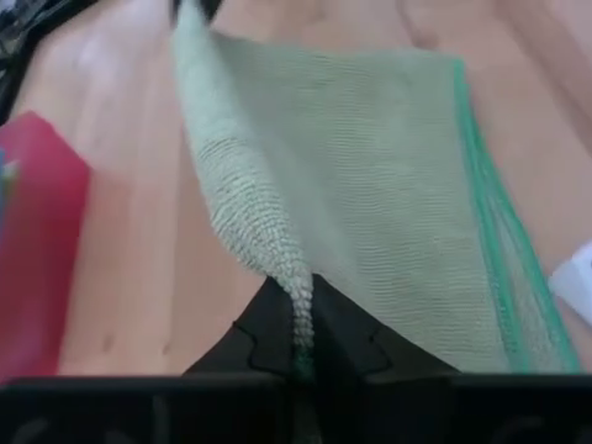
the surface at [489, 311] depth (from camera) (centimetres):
17
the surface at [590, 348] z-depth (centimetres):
16
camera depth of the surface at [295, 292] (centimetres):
9
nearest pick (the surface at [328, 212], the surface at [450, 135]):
surface at [328, 212]
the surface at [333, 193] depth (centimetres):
20
